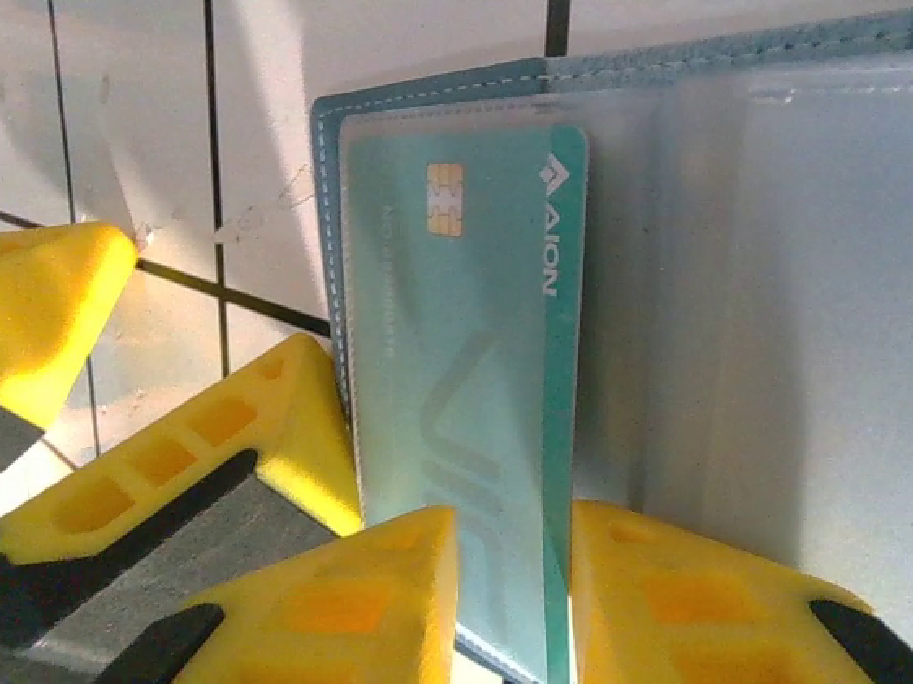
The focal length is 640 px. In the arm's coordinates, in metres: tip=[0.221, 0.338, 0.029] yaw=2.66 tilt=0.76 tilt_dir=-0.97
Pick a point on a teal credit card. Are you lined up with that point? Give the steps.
Teal credit card: at (463, 359)
Where the gripper would land if lowered straight down: (509, 537)
Error right in the image: about -0.008 m
Error up in the image: about 0.025 m
Image right, in the arm's axes = (cos(yaw), sin(yaw)) = (cos(2.66), sin(2.66)) = (-0.886, 0.463)
Image up, in the arm's axes = (-sin(yaw), cos(yaw)) = (-0.463, -0.886)
Move = error right * image right + error up * image up = -0.008 * (-0.886, 0.463) + 0.025 * (-0.463, -0.886) = (-0.004, -0.026) m
Target = tip + move = (0.221, 0.338) + (-0.004, -0.026) = (0.217, 0.312) m
Length of the move = sqrt((-0.004)^2 + (-0.026)^2) = 0.026 m
Lined up (within 0.02 m)? 0.026 >= 0.02, so no
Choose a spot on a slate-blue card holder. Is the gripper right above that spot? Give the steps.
Slate-blue card holder: at (821, 311)
Where the gripper would land if lowered straight down: (509, 537)
Error right in the image: about 0.037 m
Error up in the image: about 0.035 m
Image right, in the arm's axes = (cos(yaw), sin(yaw)) = (cos(2.66), sin(2.66)) = (-0.886, 0.463)
Image up, in the arm's axes = (-sin(yaw), cos(yaw)) = (-0.463, -0.886)
Move = error right * image right + error up * image up = 0.037 * (-0.886, 0.463) + 0.035 * (-0.463, -0.886) = (-0.049, -0.014) m
Target = tip + move = (0.221, 0.338) + (-0.049, -0.014) = (0.172, 0.324) m
Length of the move = sqrt((-0.049)^2 + (-0.014)^2) = 0.051 m
Lined up (within 0.02 m)? 0.051 >= 0.02, so no
